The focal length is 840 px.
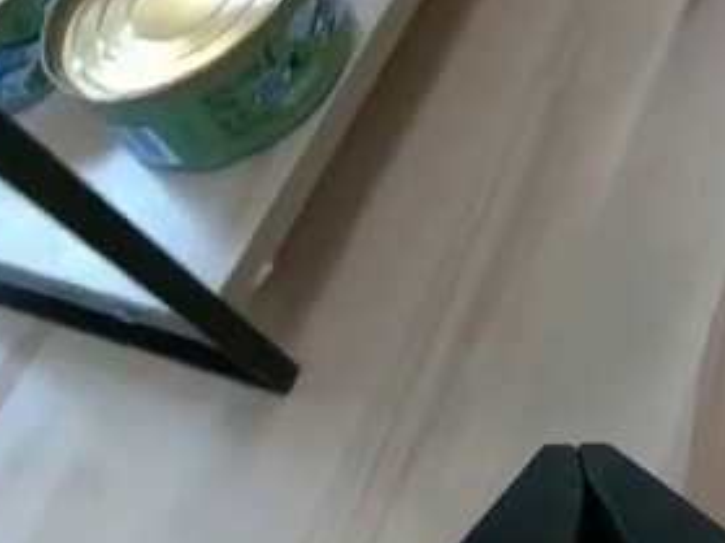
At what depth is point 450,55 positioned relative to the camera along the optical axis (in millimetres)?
315

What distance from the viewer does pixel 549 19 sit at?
0.30 meters

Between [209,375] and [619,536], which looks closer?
[619,536]

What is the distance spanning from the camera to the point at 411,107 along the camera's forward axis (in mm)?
309

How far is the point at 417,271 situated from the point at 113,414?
0.11 meters

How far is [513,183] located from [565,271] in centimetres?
4.0

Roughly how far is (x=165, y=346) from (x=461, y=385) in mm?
107

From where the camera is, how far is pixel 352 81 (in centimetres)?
26.5

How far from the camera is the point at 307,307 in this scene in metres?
0.28

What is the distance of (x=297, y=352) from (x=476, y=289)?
0.06 metres

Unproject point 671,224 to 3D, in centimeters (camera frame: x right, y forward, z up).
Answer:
(9.1, 23.8, 1.4)

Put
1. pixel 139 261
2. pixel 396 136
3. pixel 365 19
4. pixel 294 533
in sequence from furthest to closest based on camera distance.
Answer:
pixel 396 136 → pixel 365 19 → pixel 294 533 → pixel 139 261

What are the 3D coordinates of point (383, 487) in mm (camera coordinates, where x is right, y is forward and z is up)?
(6, 233, -60)

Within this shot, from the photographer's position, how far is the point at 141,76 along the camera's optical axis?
242mm

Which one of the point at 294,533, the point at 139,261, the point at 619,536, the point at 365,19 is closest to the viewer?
the point at 619,536

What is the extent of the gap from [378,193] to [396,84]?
5.0cm

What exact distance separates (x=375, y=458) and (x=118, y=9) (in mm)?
150

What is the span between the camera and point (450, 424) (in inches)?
9.23

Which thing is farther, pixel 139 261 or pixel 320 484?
pixel 320 484

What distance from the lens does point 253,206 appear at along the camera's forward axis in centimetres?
24.7

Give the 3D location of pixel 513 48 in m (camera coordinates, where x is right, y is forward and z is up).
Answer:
(0.055, 0.304, 0.080)

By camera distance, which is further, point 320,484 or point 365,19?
point 365,19

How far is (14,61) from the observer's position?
0.31m
